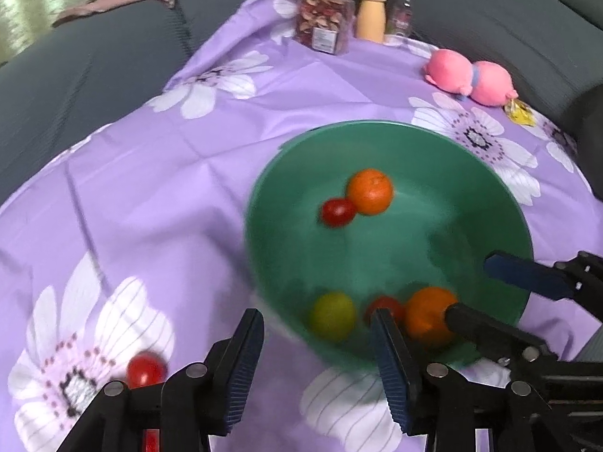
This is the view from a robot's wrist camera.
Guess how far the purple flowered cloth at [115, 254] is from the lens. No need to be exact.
Approximately 23 cm.
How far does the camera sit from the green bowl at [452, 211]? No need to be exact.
Approximately 26 cm.
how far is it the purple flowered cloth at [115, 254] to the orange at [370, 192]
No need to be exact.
Approximately 25 cm.
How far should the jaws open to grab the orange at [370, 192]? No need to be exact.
Approximately 4 cm.
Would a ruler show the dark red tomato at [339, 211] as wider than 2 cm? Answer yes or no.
Yes.
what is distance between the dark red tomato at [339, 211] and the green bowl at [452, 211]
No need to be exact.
Approximately 11 cm.
